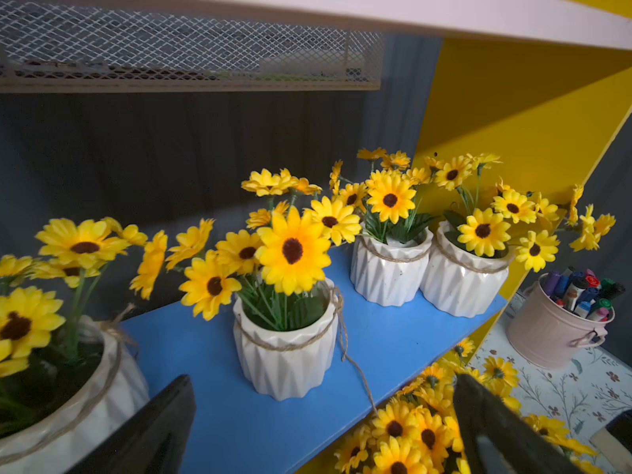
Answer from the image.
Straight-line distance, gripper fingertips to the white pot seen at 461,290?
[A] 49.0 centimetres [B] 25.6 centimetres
B
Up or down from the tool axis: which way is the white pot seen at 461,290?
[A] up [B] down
B
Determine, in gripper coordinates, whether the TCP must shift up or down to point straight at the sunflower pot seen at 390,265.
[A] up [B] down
B
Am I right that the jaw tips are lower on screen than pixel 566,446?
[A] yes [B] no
B
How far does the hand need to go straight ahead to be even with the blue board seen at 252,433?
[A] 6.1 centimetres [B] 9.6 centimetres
A
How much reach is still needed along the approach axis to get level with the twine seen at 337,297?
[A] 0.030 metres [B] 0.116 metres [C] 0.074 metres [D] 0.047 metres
B
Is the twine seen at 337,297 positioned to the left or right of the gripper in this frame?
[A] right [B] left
A
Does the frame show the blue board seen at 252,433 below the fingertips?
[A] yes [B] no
A
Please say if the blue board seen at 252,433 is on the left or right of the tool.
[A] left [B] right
A
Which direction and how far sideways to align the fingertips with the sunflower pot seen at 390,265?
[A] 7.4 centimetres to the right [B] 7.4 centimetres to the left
A
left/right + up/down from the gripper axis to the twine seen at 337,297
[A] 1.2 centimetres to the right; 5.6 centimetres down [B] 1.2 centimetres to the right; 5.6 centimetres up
A
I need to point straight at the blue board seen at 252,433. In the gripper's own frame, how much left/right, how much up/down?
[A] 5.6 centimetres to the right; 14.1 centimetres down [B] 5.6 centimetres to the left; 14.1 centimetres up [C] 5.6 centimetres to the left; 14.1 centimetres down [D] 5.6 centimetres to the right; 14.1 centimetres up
C
